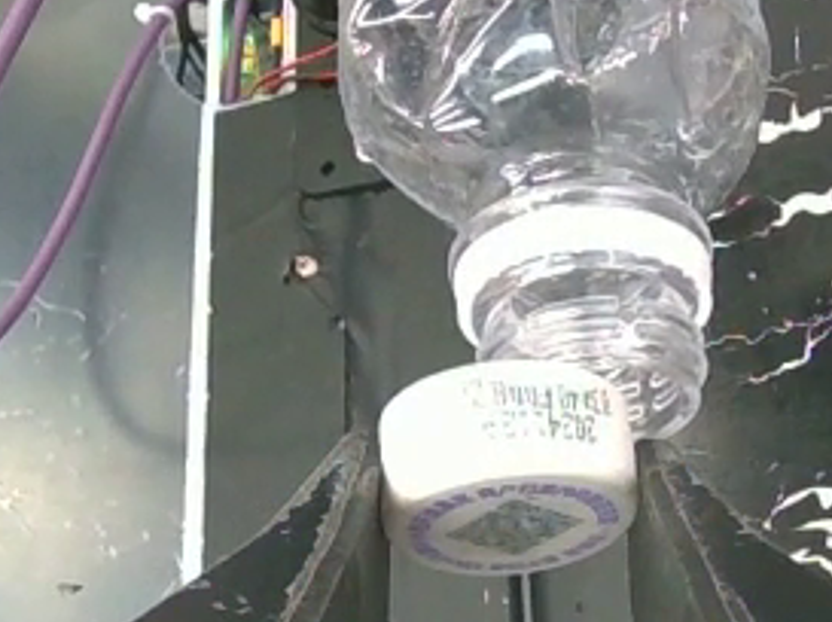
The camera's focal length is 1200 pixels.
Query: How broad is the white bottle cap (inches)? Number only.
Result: 1.1
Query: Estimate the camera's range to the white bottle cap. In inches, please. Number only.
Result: 4.8
